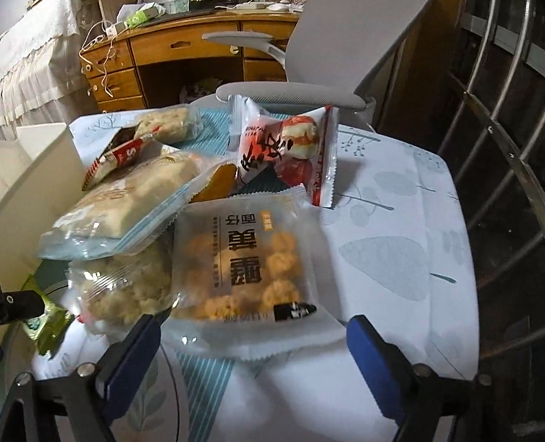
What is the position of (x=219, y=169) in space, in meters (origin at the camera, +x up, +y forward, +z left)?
(0.042, 0.199, 0.042)

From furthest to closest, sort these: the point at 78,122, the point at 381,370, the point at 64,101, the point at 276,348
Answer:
the point at 64,101 > the point at 78,122 > the point at 276,348 > the point at 381,370

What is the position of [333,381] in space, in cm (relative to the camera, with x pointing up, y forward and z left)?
(-10.3, 13.8, -4.2)

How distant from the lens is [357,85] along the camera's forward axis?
0.462 metres

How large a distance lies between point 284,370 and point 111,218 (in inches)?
5.72

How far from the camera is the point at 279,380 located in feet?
0.450

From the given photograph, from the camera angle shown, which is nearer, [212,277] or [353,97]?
[212,277]

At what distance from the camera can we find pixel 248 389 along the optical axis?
0.434 ft

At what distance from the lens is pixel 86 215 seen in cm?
13.5

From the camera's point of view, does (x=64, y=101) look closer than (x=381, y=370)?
No

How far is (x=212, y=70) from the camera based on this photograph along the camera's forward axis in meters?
1.307

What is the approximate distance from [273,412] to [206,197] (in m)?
0.163

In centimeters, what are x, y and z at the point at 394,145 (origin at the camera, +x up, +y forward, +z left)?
(11.0, 31.7, -17.2)

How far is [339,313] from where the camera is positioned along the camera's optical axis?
17.0cm

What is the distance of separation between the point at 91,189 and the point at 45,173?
53 millimetres

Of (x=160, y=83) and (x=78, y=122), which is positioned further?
(x=160, y=83)

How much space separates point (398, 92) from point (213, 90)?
1089 millimetres

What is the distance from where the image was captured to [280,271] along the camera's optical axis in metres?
0.145

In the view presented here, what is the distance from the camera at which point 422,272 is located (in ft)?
0.635

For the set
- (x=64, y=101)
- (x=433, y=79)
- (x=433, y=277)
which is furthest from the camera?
(x=64, y=101)

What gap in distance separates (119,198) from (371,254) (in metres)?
0.197

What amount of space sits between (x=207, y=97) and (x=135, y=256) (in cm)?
80.9

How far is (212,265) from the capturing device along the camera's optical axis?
14.5cm
